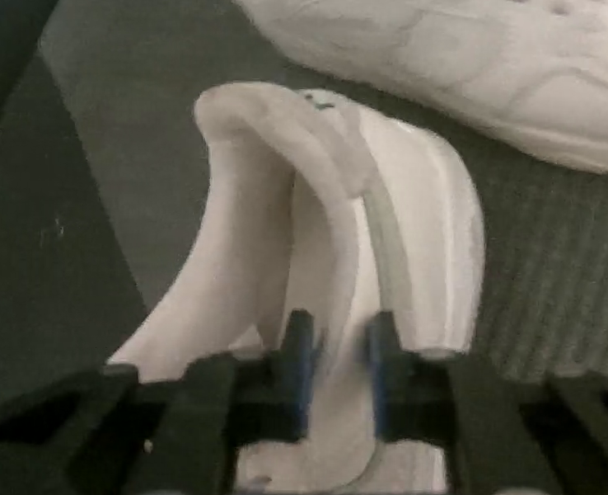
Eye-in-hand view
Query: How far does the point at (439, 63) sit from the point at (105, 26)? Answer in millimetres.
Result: 351 millimetres
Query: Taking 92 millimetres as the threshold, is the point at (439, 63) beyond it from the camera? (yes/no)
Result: yes
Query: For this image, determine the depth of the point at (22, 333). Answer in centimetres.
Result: 44.2 centimetres
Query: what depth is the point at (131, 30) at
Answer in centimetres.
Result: 45.3 centimetres
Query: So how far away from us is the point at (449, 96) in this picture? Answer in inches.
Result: 9.4 inches
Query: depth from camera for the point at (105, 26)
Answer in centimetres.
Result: 47.5 centimetres
